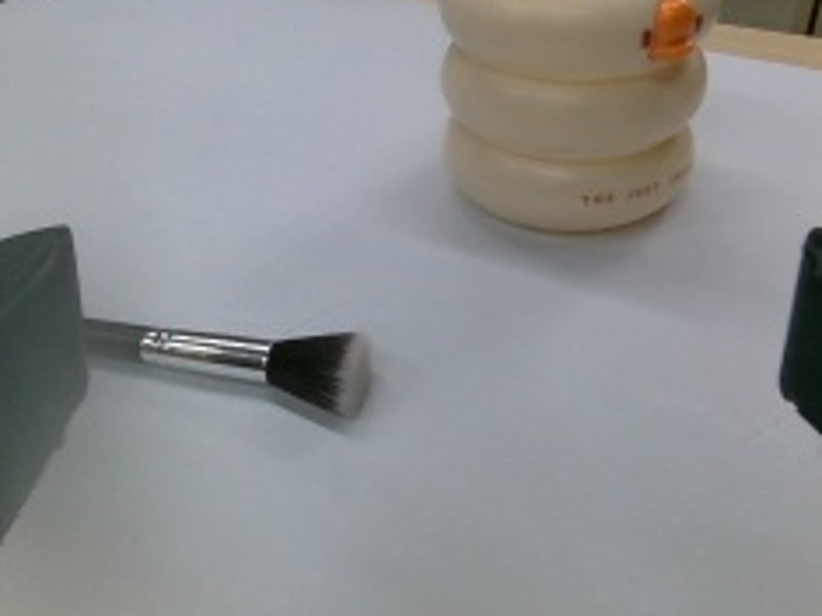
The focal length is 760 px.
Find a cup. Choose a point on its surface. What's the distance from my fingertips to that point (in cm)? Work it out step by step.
Where the fingertips would meet: at (422, 248), depth ≈ 11.2 cm
Cup: at (571, 61), depth ≈ 25.6 cm
Ahead = object depth − fingertip depth = 25.6 − 11.2 = 14.4 cm
Right of the fingertips ≈ 6.2 cm
Down from the fingertips ≈ -5.5 cm
Total distance = √(ahead² + right² + down²) = √(14.4² + 6.2² + (-5.5)²) = 16.6 cm
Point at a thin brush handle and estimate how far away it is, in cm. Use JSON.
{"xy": [208, 355], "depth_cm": 24.5}
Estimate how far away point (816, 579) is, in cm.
17.8
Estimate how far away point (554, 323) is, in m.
0.258
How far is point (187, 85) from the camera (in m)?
0.456
